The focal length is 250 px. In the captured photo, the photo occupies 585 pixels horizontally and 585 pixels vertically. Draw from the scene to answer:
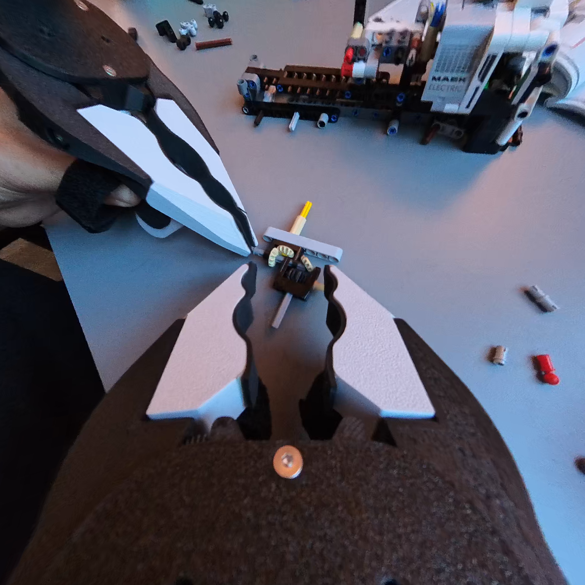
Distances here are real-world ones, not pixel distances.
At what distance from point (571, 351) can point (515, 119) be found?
0.141m

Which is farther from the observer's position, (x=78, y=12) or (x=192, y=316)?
(x=78, y=12)

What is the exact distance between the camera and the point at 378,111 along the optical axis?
0.638ft

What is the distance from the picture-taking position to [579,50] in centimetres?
16.5

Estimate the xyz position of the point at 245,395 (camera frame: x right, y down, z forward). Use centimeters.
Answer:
(-1.4, 3.0, 7.2)

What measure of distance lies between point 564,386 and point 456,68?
18.5cm

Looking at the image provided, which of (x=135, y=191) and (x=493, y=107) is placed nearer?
(x=135, y=191)

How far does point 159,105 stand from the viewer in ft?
0.471

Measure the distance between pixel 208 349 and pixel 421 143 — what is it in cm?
21.3

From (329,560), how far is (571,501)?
0.152 meters

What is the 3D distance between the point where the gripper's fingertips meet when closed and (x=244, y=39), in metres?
0.281

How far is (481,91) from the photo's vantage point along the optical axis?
146 millimetres

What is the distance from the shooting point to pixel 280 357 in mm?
150

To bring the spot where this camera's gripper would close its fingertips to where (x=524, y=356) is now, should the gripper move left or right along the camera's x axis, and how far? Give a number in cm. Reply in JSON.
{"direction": "right", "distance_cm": 12.7}

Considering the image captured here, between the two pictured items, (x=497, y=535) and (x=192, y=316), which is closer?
(x=497, y=535)

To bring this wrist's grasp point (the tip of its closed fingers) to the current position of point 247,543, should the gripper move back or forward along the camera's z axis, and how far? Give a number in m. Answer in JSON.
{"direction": "back", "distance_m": 0.112}

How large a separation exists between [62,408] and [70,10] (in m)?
0.224

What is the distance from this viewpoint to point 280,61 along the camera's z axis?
0.795ft

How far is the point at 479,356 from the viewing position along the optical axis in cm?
13.6

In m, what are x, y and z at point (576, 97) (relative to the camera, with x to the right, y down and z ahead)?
(0.201, -0.139, 0.174)

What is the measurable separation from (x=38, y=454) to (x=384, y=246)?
24.9 centimetres

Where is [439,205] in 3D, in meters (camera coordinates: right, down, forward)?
(0.101, -0.060, 0.170)

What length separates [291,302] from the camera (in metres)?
0.161

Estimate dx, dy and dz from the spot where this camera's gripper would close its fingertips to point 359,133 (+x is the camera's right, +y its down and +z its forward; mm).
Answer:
(56, -114, 48)

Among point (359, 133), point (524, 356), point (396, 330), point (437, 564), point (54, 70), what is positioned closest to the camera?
point (437, 564)

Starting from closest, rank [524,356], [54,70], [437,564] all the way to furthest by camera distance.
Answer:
[437,564] < [54,70] < [524,356]

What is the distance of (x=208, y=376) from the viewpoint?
2.80 inches
